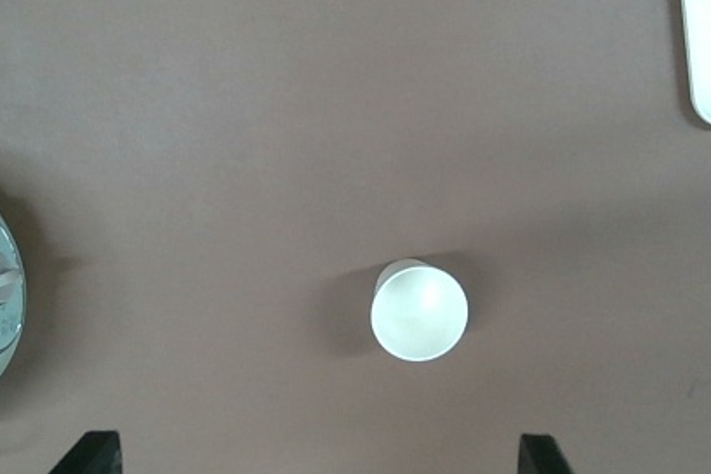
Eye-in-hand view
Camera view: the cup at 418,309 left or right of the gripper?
With the gripper as reference, the cup at 418,309 sits to the right.
